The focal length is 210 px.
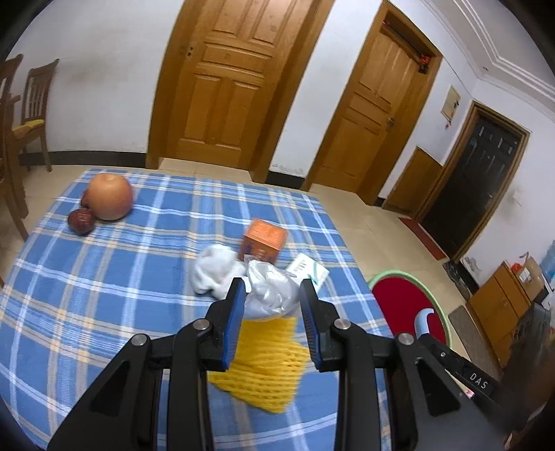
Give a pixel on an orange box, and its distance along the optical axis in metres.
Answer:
[265, 241], 0.259 metres

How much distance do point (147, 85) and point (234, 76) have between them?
66.0cm

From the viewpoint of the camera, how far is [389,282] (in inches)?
15.88

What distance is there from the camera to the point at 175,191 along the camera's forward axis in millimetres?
350

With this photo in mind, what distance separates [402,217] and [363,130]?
1.312 metres

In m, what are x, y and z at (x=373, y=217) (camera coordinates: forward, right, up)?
(2.051, 1.023, 0.128)

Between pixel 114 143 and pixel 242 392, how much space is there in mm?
1743

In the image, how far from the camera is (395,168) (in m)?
2.027

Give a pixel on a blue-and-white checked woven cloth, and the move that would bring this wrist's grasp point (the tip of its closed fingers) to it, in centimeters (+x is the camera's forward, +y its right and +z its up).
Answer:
[104, 278], offset (5.1, -19.5, -2.1)

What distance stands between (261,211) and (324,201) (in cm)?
161.1

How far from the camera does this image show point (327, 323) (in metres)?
0.078

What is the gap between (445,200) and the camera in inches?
86.02

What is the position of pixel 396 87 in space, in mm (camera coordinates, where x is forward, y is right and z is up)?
(1568, 1262, 1473)

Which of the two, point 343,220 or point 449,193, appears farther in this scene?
point 449,193

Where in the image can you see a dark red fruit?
[82,221]

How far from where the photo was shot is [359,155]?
2066mm

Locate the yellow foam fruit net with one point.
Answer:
(267, 368)

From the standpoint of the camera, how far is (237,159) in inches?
70.28

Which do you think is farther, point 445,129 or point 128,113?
point 445,129

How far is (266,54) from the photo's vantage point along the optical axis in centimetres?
122.9

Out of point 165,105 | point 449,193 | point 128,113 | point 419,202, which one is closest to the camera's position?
point 128,113

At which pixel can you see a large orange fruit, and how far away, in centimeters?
(110, 197), 22.0 centimeters
